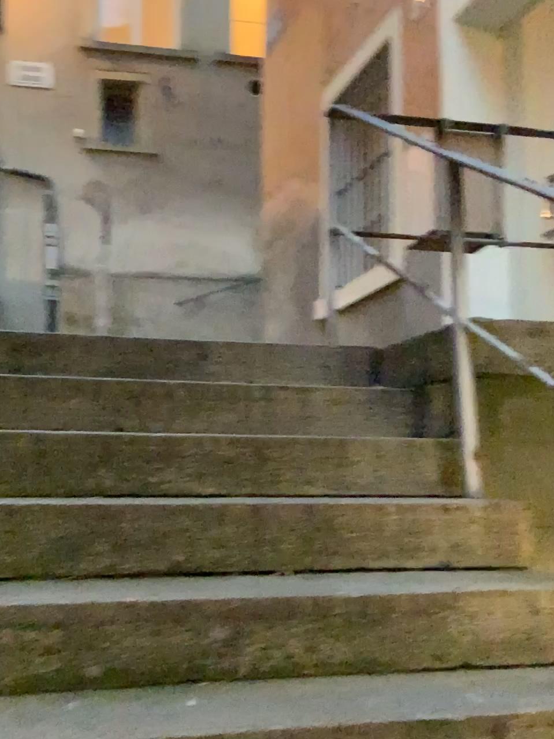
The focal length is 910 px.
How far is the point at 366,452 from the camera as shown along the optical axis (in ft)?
8.67

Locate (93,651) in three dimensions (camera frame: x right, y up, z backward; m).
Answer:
(-0.34, -0.52, -1.63)

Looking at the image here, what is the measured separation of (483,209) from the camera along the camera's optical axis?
4.64 meters

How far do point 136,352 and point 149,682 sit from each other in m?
1.49

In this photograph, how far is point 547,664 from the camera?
1876mm

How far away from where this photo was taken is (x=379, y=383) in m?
2.92

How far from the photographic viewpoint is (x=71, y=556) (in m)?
1.96

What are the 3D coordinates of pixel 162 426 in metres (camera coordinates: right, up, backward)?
(-0.33, -0.16, -2.61)

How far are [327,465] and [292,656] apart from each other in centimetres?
85

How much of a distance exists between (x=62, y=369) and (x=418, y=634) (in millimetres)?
1430

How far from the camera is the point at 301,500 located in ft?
7.18

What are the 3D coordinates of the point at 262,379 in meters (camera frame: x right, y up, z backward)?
(-0.05, -0.03, -2.93)

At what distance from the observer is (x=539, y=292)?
14.9 feet

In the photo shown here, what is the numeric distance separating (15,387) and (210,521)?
87cm

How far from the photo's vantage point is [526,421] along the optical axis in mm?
2690

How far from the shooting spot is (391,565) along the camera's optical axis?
216 cm
